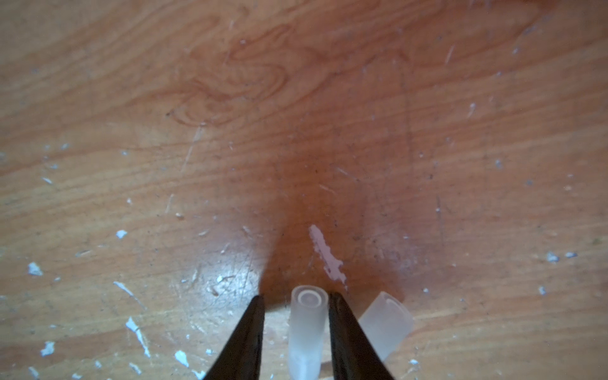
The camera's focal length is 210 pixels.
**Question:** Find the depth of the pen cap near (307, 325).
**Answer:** The pen cap near (307, 325) sits about 8.6 cm away.

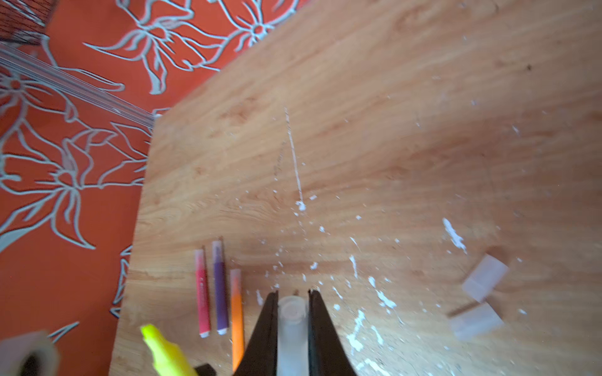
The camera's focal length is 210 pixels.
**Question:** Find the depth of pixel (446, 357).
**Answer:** Pixel (446, 357) sits about 18.4 cm away.

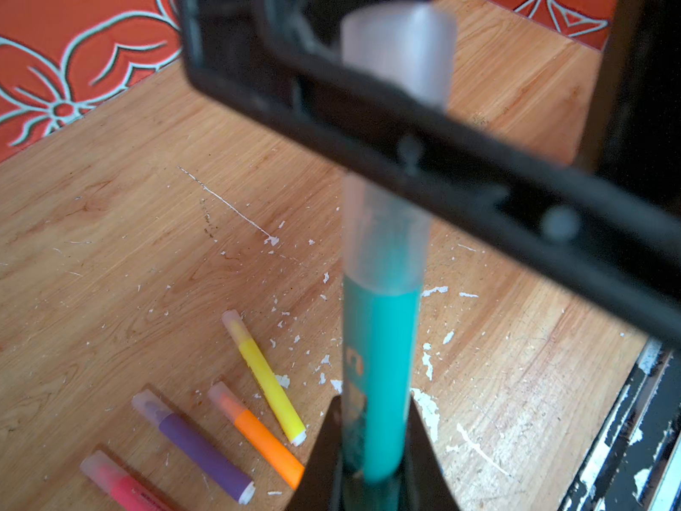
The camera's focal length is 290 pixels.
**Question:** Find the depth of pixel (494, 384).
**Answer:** Pixel (494, 384) sits about 25.5 cm away.

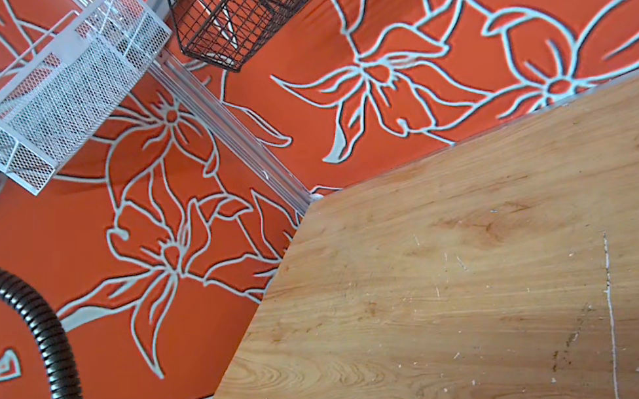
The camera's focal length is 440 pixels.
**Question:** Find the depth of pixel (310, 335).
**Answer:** Pixel (310, 335) sits about 57.5 cm away.

